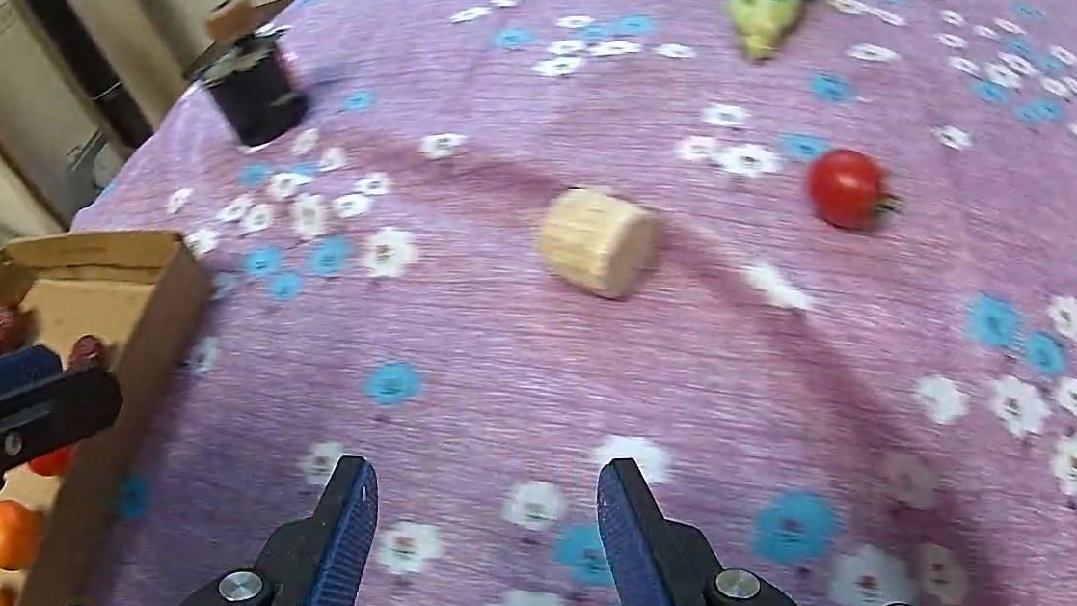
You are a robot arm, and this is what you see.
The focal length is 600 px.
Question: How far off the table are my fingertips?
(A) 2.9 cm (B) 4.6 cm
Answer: (B) 4.6 cm

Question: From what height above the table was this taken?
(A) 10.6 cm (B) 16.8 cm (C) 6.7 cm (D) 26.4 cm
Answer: (B) 16.8 cm

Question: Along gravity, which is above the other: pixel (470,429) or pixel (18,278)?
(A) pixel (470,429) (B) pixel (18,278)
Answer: (B) pixel (18,278)

